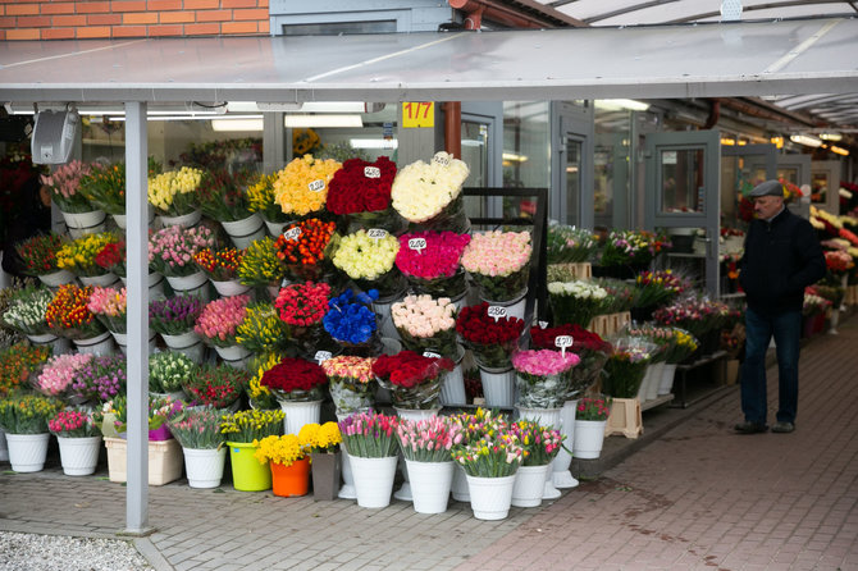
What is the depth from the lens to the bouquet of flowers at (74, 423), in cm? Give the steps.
Edge pixels: (48, 423), (99, 423)
Real span parallel to the image plane ≈ 34.0 cm
Apparent span = 99 − 48 = 51 px
Focal length ≈ 1130 px
Distance = focal length × real span ÷ apparent span = 1130 × 34.0 ÷ 51 = 753.3 cm
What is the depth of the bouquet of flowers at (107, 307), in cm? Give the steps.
Edge pixels: (114, 287), (115, 333)
Real span parallel to the image plane ≈ 32.0 cm
Apparent span = √((115 − 114)² + (333 − 287)²) = 46 px
Distance = focal length × real span ÷ apparent span = 1130 × 32.0 ÷ 46 = 786.1 cm
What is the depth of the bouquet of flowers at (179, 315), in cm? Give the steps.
Edge pixels: (148, 310), (202, 310)
Real span parallel to the image plane ≈ 37.8 cm
Apparent span = 202 − 148 = 54 px
Distance = focal length × real span ÷ apparent span = 1130 × 37.8 ÷ 54 = 791.0 cm
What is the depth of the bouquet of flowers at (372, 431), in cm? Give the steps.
Edge pixels: (337, 424), (398, 424)
Real span parallel to the image plane ≈ 35.8 cm
Apparent span = 398 − 337 = 61 px
Distance = focal length × real span ÷ apparent span = 1130 × 35.8 ÷ 61 = 663.2 cm
